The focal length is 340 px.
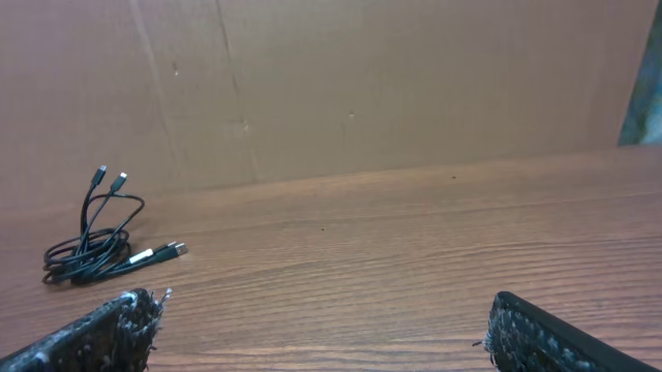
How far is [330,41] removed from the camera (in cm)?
53.9

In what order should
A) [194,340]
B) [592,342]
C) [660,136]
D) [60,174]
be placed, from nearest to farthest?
[592,342], [194,340], [660,136], [60,174]

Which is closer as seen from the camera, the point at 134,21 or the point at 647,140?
the point at 134,21

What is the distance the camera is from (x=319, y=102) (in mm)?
580

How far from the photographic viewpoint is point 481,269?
0.359m

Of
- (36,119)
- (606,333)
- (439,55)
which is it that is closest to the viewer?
(606,333)

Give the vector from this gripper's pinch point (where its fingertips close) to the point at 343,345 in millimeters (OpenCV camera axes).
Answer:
(14, 108, 201)

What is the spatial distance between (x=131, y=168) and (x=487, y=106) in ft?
2.180

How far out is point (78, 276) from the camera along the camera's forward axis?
0.419 m

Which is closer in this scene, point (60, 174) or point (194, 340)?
point (194, 340)

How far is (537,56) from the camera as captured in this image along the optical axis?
531 millimetres

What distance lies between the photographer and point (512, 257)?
369 mm

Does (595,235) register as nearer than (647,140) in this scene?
Yes

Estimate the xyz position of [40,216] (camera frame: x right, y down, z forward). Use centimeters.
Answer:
(-54.8, 6.2, 63.5)

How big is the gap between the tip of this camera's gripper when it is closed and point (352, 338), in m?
0.233

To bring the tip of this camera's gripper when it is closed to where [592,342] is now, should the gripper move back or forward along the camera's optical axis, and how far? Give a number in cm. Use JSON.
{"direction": "back", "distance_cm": 2.9}

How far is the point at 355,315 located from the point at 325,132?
354 millimetres

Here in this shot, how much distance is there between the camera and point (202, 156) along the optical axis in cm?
62.9

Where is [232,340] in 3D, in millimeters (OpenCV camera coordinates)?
(-91, 149, 317)

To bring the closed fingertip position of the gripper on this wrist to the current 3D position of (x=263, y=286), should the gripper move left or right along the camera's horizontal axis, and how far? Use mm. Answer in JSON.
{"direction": "left", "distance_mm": 73}

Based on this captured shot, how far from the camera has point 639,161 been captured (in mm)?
532

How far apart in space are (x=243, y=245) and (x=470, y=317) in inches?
11.56

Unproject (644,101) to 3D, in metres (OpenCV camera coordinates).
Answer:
(0.524, -0.137, 0.550)

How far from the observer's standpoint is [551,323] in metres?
0.073

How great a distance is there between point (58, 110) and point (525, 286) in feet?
2.550

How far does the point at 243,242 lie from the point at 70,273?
0.215 metres

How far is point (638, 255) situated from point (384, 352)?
0.291 meters
